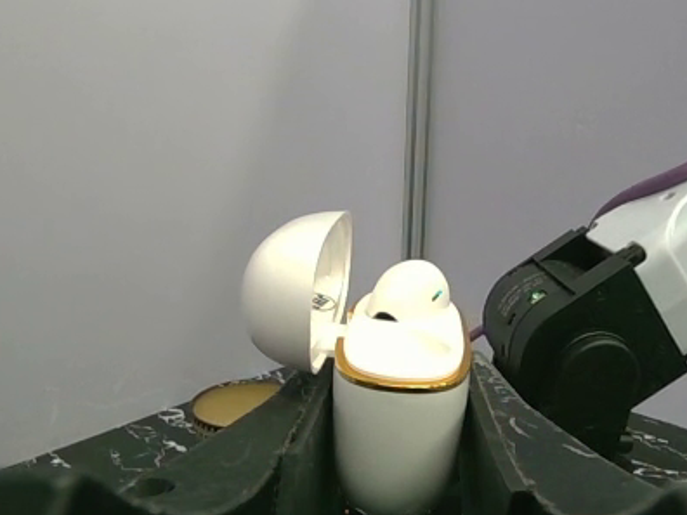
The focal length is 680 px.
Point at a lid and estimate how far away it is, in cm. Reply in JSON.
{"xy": [297, 273], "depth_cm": 11.3}
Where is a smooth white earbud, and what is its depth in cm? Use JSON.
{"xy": [413, 290], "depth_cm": 12.4}
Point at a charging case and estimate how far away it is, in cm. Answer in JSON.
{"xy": [401, 370], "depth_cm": 10.5}
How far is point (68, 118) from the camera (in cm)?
63.6
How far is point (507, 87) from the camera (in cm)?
93.0
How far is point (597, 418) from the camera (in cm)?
26.9
